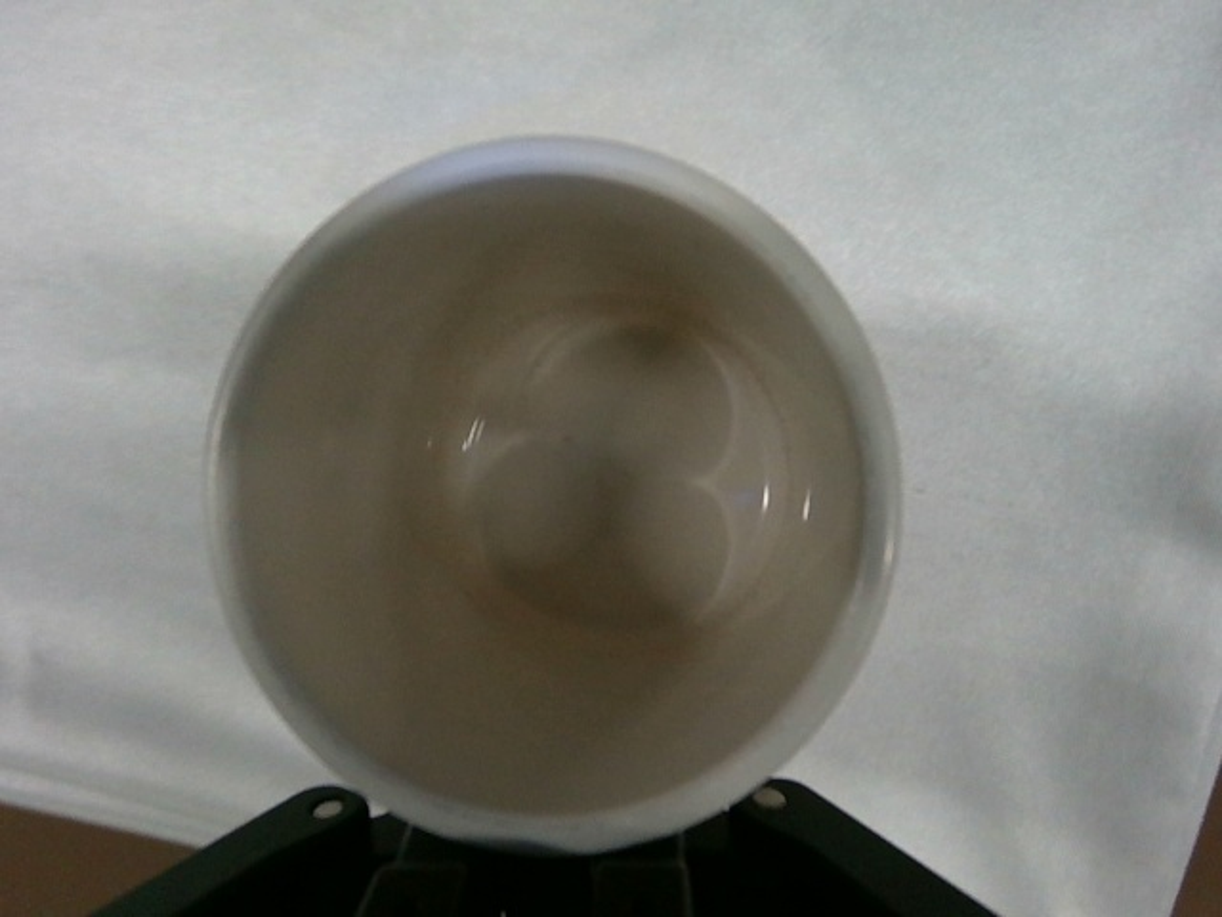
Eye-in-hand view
Quick check: width of the cup in centimetres?
Answer:
9.6 cm
camera to the cup distance pls
Use centimetres.
Answer:
18.1 cm
